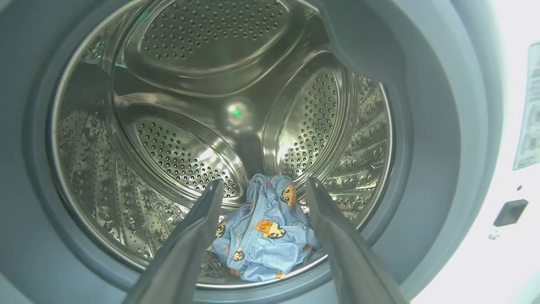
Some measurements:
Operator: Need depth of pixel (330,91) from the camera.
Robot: Its depth is about 42.0 cm.
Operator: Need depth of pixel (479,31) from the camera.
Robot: Its depth is about 7.9 cm.
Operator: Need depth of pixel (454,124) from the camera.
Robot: Its depth is about 10.4 cm.
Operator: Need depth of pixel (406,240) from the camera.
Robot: Its depth is about 16.4 cm.
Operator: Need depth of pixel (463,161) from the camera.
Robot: Its depth is about 11.2 cm.
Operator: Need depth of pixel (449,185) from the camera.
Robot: Its depth is about 12.5 cm.
